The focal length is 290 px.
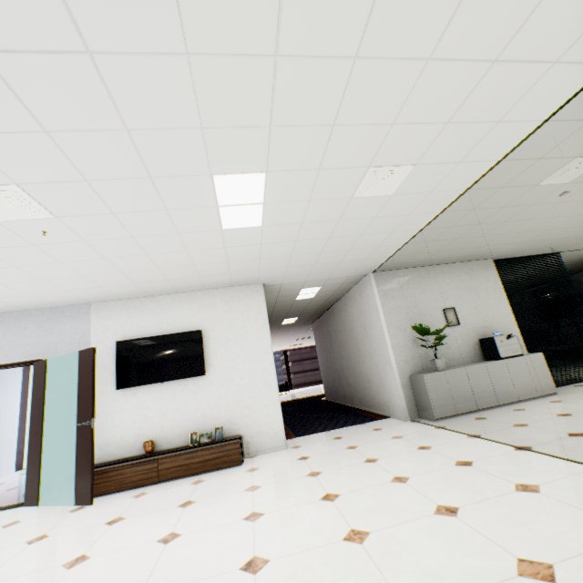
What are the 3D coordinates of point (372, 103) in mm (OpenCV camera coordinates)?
(591, -1379, 2137)

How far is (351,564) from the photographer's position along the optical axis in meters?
1.86

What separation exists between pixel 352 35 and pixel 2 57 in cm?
187

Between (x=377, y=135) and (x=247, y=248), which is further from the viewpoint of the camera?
(x=247, y=248)

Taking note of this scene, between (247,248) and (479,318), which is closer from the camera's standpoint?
(247,248)

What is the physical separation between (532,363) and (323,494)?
514cm

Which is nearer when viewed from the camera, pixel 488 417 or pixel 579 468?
pixel 579 468

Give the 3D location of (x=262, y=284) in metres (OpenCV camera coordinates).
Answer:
(-0.57, -0.14, 5.77)

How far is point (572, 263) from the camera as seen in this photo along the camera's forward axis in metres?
8.97

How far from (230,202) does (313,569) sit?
3043mm

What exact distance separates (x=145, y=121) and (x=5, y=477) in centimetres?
912

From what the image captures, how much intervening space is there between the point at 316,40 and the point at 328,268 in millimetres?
4060

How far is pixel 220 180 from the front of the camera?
268cm

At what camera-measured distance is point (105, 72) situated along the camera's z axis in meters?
1.64

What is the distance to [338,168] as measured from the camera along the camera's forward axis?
278 centimetres

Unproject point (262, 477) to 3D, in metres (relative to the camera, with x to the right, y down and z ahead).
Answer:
(-0.37, 2.40, 3.75)

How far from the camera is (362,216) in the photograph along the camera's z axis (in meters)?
3.79

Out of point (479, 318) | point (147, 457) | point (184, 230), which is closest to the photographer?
point (184, 230)

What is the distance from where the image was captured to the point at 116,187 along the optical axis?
8.31ft

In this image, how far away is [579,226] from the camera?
563 centimetres

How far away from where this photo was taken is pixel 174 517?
3.00 m

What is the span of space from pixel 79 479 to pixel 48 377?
1823mm

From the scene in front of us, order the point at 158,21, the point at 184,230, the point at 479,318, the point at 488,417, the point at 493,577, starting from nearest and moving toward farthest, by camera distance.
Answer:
1. the point at 158,21
2. the point at 493,577
3. the point at 184,230
4. the point at 488,417
5. the point at 479,318
